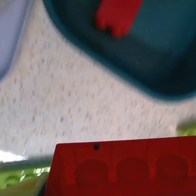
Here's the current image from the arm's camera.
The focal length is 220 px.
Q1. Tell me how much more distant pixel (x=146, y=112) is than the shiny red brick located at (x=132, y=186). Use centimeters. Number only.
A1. 18.0

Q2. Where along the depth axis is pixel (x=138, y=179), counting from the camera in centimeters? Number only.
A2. 7.8

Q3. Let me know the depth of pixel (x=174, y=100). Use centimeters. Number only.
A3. 18.7

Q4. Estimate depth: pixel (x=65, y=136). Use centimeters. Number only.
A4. 24.7

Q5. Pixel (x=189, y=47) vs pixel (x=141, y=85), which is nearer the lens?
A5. pixel (x=141, y=85)

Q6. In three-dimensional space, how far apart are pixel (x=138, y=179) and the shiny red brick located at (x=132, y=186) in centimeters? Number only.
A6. 0.3

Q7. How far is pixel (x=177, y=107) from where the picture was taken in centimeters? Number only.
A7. 26.0

